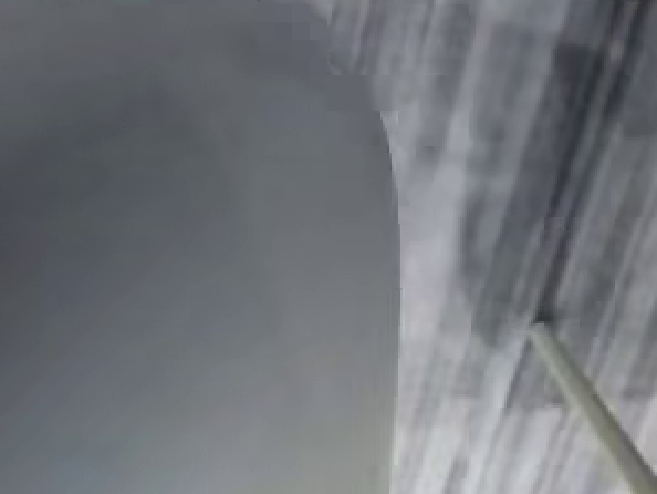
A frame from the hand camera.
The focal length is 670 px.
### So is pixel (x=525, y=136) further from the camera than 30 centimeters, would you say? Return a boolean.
True

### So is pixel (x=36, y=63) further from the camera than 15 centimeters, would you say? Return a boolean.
False

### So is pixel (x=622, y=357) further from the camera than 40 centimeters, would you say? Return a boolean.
True

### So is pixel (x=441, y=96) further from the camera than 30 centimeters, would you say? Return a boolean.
True

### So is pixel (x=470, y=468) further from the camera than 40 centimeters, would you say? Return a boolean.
True

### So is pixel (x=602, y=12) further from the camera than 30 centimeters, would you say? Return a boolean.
True

